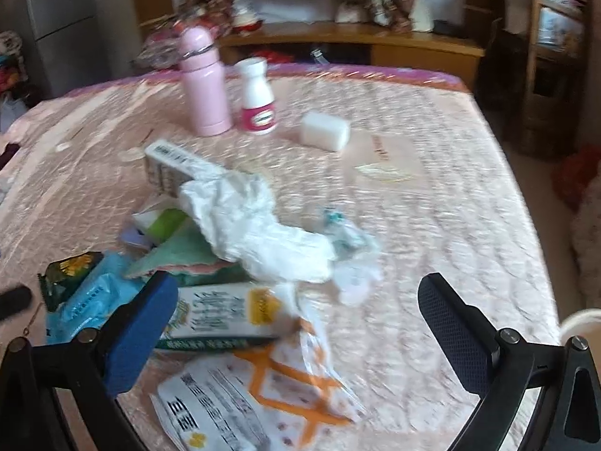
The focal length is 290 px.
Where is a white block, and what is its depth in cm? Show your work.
Location: (323, 131)
Endpoints: (299, 125), (349, 138)
Size in pixels = sqrt((349 - 299)^2 + (138 - 125)^2) = 52 px
Actual size: about 6.6 cm
Distance from the camera = focal length * actual size / size in pixels = 290 * 6.6 / 52 = 36.8 cm
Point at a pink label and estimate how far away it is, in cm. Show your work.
Location: (259, 118)
Endpoints: (241, 122), (275, 115)
Size in pixels = sqrt((275 - 241)^2 + (122 - 115)^2) = 35 px
Actual size: about 4.9 cm
Distance from the camera = focal length * actual size / size in pixels = 290 * 4.9 / 35 = 40.6 cm
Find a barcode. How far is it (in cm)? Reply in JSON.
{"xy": [167, 161], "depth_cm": 26.1}
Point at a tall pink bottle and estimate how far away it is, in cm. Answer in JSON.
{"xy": [203, 80], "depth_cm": 37.7}
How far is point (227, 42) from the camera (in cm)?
132.1
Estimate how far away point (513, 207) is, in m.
0.266
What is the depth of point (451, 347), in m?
0.074
